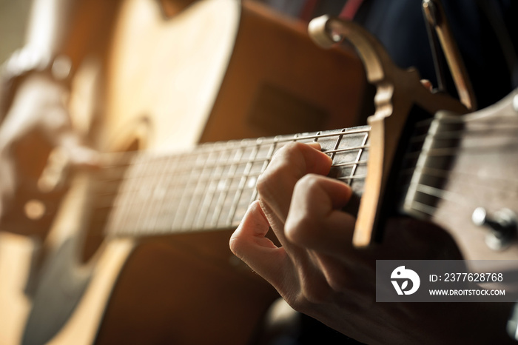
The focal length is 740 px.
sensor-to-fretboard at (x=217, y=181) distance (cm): 64
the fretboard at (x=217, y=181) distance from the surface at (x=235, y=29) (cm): 23
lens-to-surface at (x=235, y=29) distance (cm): 80
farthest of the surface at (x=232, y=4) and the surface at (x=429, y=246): surface at (x=232, y=4)
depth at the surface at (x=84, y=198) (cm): 94
